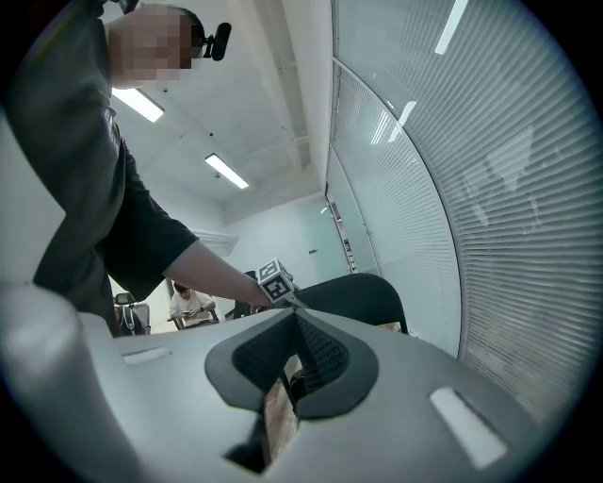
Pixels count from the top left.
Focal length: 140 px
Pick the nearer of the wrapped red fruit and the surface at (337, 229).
The camera can't see the wrapped red fruit from here.
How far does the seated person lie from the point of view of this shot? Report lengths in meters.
The camera sees the seated person at a depth of 1.48 meters.
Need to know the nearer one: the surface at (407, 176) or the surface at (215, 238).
The surface at (407, 176) and the surface at (215, 238) differ in depth, and the closer of them is the surface at (407, 176).
